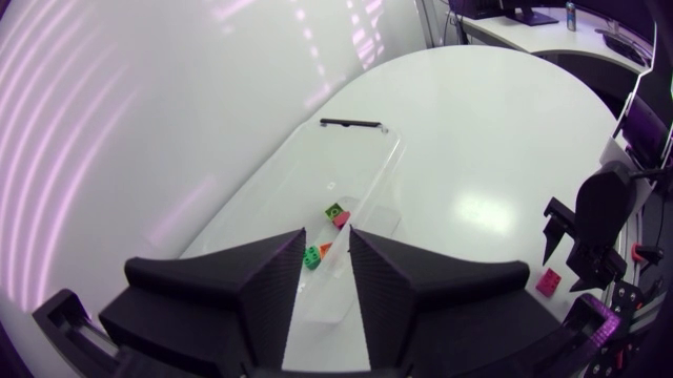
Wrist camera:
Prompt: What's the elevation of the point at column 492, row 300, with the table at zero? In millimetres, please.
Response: about 313 mm

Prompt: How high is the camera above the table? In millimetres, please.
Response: about 375 mm

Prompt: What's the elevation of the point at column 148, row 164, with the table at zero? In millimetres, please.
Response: about 242 mm

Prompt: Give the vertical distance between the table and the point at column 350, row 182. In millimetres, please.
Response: about 0 mm

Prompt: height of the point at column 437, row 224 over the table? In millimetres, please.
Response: about 0 mm

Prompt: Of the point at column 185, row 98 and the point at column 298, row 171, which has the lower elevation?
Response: the point at column 298, row 171

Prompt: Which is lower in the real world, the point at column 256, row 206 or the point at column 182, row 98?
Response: the point at column 256, row 206

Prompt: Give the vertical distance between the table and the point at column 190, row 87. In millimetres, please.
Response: about 308 mm

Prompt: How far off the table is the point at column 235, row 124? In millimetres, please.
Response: about 147 mm

